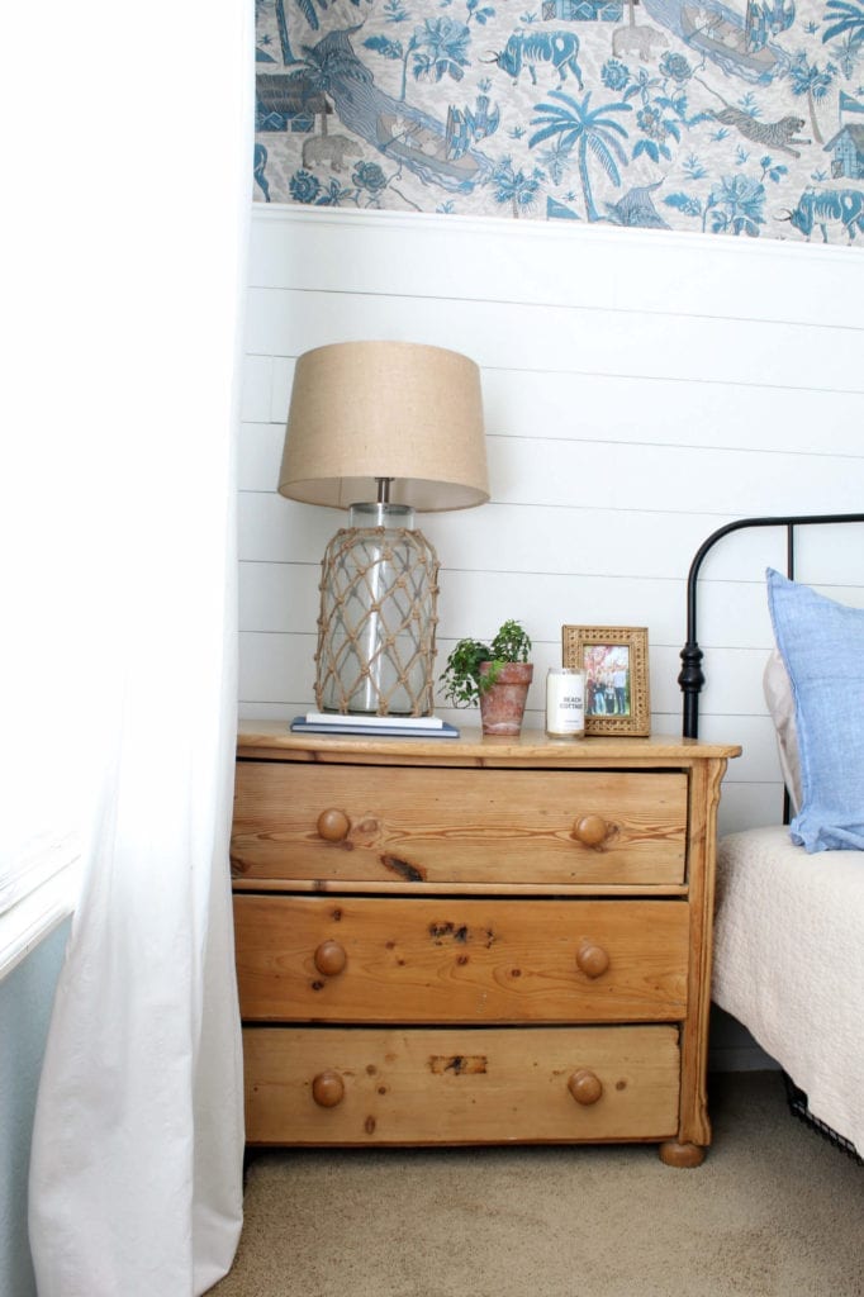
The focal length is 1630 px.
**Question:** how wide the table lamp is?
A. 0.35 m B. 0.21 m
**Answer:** A

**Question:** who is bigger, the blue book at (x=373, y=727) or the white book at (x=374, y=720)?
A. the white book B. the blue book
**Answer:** B

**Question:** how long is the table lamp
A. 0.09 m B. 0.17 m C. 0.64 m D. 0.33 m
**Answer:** C

